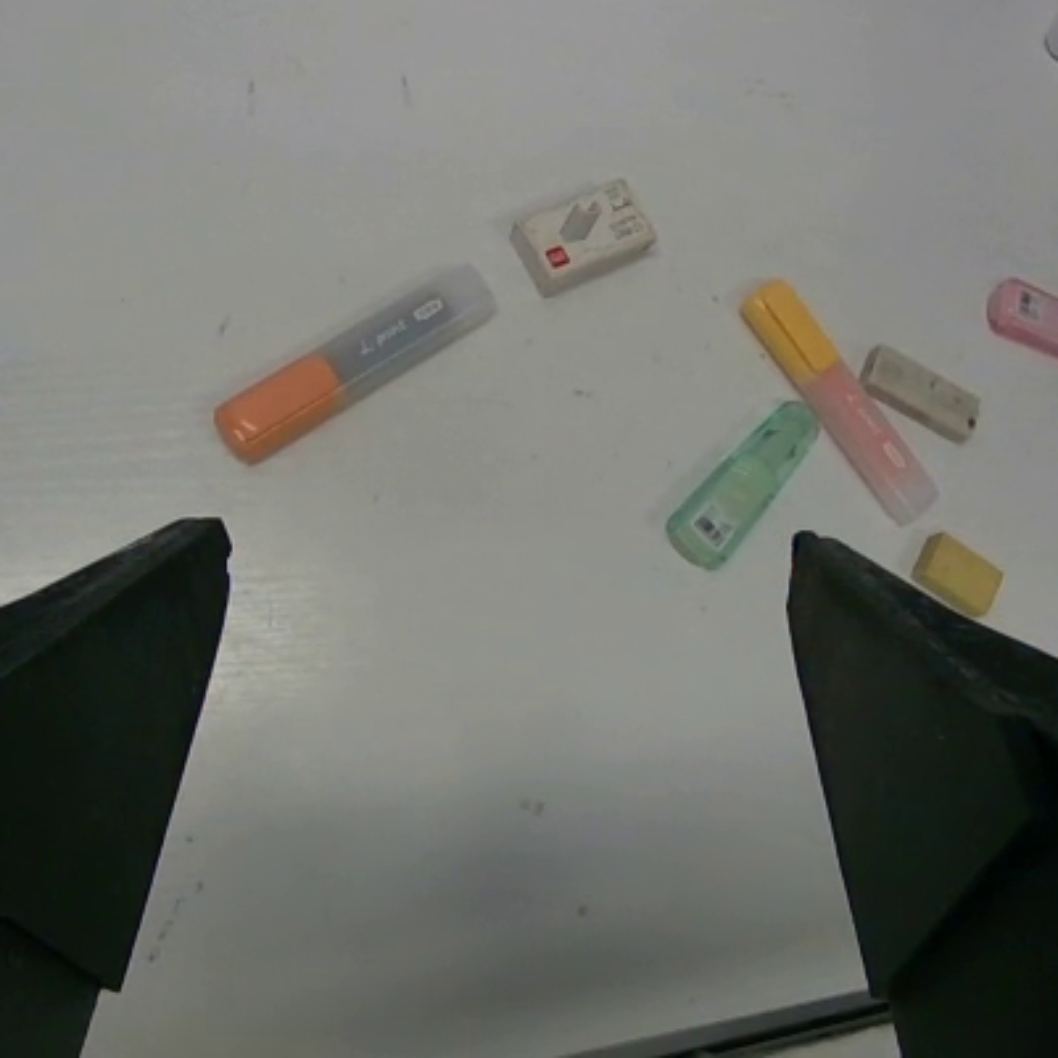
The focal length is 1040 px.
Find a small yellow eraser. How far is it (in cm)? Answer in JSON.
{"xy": [951, 571], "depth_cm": 43.2}
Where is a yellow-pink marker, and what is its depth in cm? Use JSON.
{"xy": [774, 312], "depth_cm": 44.0}
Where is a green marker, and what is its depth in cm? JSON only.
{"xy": [721, 510], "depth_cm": 41.1}
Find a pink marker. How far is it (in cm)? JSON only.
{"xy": [1027, 317], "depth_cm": 47.6}
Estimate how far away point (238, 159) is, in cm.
41.4
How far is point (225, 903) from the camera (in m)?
0.341
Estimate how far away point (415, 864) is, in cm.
35.9
